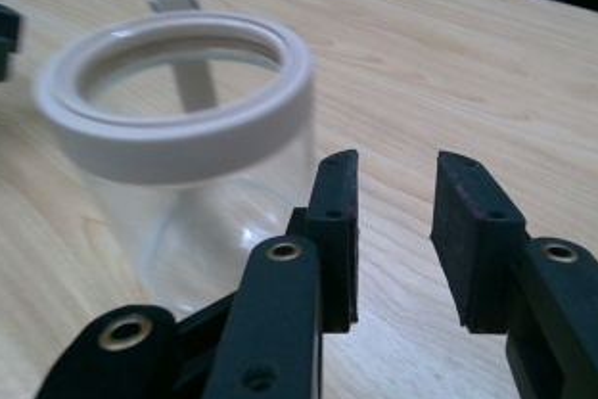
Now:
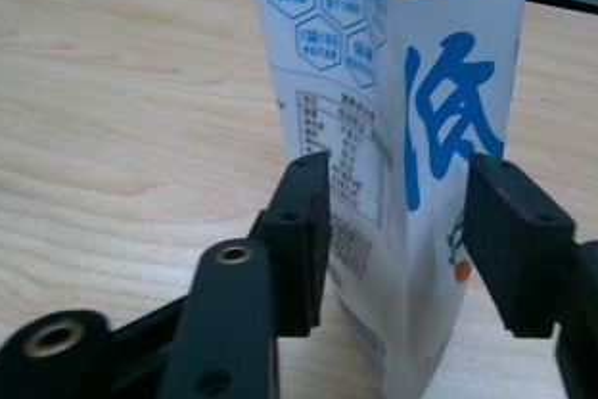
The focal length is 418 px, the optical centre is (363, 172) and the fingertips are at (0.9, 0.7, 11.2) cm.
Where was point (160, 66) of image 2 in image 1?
[463, 92]
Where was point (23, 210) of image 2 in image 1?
[376, 209]
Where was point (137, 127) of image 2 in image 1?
[456, 149]
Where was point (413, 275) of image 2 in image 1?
out of view
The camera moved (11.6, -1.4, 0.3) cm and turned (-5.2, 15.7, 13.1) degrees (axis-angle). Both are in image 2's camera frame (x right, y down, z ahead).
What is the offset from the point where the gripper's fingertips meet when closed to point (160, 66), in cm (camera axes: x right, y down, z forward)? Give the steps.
Same point in image 1: (463, 92)
Lens distortion: small
Without the rotation = (463, 92) rotated by (5.2, -15.7, -13.1) degrees = (323, 46)
Disparity in x = 323 - 160 = 163 px
Pixels from centre = 323 - 363 = -40 px
Depth = (focal length · move right - pixels from centre · move ahead) / disparity = (418 · 11.6 - (-40) · 0.3) / 163 = (4848.8 - (-12)) / 163 = 4860.8 / 163 = 29.8 cm
Right of the camera = (x - centre x) · depth / focal length = (160 - 363) · 29.8 / 418 = -14.5 cm
Down from the camera = (y - centre y) · depth / focal length = (66 - 172) · 29.8 / 418 = -7.6 cm
From the fingertips = (right, down, depth) - fingertips = (-14.5, -7.6, 29.8) - (0.9, 0.7, 11.2) = (-15.4, -8.3, 18.6) cm
If I closed now, would that point be between the fingertips? no
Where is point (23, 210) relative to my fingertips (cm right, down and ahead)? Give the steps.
Same point in image 1: (376, 209)
Lens distortion: small
Without the rotation = (376, 209) rotated by (5.2, -15.7, -13.1) degrees = (265, 181)
Disparity in x = 265 - 23 = 242 px
Pixels from centre = 265 - 363 = -98 px
Depth = (focal length · move right - pixels from centre · move ahead) / disparity = (418 · 11.6 - (-98) · 0.3) / 242 = (4848.8 - (-29.4)) / 242 = 4878.2 / 242 = 20.2 cm
Right of the camera ≈ -16.6 cm
Down from the camera ≈ 1.8 cm
From the fingertips = (right, down, depth) - fingertips = (-16.6, 1.8, 20.2) - (0.9, 0.7, 11.2) = (-17.5, 1.1, 9.0) cm
If I closed now, would that point be between the fingertips? no
